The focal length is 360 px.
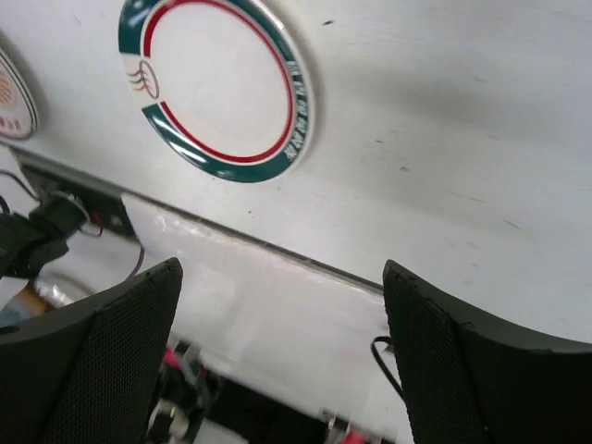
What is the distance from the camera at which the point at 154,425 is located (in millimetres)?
1000

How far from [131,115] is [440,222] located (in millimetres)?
329

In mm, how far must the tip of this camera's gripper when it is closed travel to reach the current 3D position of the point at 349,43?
175

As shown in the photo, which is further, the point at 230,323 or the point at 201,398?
the point at 201,398

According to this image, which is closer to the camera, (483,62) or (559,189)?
(483,62)

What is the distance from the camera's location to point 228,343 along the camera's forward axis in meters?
0.757

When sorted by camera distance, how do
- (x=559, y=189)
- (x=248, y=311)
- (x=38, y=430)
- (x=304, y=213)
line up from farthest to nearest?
(x=248, y=311) > (x=304, y=213) > (x=559, y=189) > (x=38, y=430)

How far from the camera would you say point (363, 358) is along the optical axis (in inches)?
21.82

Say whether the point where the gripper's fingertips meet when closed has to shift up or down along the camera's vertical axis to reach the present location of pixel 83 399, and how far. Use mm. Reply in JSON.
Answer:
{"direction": "down", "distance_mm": 23}

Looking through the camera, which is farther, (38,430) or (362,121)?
(362,121)

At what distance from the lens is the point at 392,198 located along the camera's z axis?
0.321 metres

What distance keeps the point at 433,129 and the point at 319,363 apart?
49.2 centimetres

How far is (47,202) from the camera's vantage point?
1.703 feet

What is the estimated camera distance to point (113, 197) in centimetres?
50.4

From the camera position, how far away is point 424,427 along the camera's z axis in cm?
10.1

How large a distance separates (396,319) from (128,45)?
1.055 ft

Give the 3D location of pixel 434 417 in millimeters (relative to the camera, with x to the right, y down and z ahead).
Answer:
(36, 49, 93)

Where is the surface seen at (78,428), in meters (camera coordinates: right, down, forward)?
(-0.049, 0.046, 0.081)

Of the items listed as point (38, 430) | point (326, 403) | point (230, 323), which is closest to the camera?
point (38, 430)

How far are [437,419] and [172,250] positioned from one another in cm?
51.4

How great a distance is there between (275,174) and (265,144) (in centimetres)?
3.0

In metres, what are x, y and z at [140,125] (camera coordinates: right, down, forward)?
(-0.167, -0.110, 0.386)

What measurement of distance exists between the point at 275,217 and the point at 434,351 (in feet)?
1.052

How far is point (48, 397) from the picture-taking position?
7.0 cm

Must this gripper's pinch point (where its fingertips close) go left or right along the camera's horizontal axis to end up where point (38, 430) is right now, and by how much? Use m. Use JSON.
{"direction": "left", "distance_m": 0.045}

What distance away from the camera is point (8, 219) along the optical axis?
46.7cm

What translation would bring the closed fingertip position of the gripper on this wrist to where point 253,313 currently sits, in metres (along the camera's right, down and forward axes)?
(-0.063, 0.124, 0.446)
